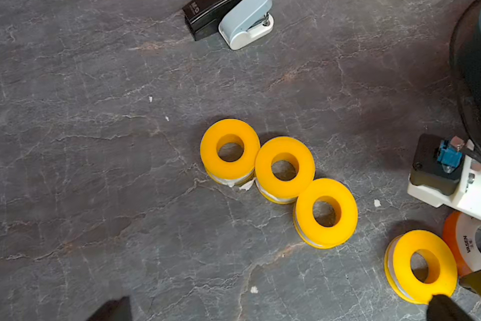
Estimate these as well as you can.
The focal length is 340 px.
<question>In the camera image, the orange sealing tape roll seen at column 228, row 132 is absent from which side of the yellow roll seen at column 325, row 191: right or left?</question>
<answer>right</answer>
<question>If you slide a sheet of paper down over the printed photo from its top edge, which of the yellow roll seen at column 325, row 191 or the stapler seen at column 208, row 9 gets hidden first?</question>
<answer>the stapler</answer>
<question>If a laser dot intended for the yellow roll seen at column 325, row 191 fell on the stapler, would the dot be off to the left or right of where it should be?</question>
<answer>left</answer>
